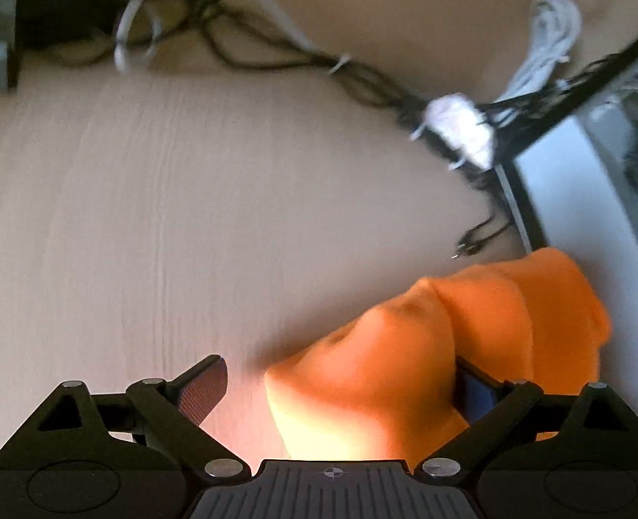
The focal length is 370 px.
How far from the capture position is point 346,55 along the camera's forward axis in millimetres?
308

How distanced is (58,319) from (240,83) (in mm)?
204

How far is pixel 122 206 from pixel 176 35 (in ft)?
0.526

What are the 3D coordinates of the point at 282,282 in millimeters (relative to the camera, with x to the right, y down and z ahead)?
(-20, 13, 204)

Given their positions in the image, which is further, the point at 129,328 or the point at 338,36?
the point at 338,36

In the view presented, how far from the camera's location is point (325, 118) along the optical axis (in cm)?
27.8

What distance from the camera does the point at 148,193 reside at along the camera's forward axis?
187mm

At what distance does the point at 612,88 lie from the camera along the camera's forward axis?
23.2 cm

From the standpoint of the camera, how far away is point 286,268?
0.208m

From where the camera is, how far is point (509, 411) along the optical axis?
2.92 inches

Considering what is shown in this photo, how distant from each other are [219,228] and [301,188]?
6.4cm

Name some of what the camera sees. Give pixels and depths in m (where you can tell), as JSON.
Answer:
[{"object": "open computer case", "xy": [627, 222], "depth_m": 0.226}, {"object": "orange garment", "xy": [430, 340]}, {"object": "pale wooden table", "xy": [134, 222], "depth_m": 0.177}]

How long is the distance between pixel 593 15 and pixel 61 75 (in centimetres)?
48.0

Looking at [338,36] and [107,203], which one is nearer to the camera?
[107,203]

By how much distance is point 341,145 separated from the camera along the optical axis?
0.893 feet

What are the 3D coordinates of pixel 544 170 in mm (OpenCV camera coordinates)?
(222, -91, 310)

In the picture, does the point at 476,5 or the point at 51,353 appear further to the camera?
the point at 476,5

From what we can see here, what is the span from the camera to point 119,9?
0.189 m
